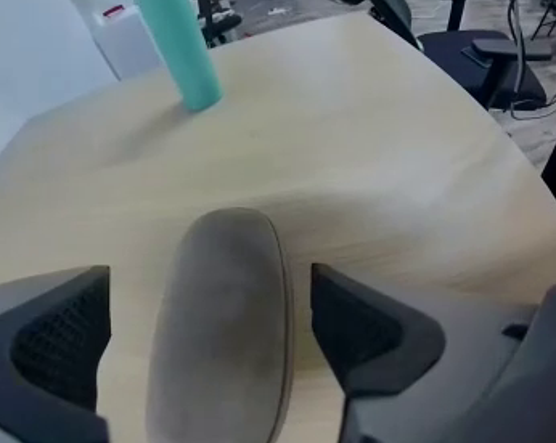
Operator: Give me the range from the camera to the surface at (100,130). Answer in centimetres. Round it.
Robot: 36 centimetres.
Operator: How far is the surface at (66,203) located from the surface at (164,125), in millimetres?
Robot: 195 millimetres.
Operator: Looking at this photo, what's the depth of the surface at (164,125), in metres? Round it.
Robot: 0.33 metres.
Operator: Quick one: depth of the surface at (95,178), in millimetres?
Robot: 292 millimetres.
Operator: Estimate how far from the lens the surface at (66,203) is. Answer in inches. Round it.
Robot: 11 inches.
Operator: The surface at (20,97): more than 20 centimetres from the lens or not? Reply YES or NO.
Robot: YES.
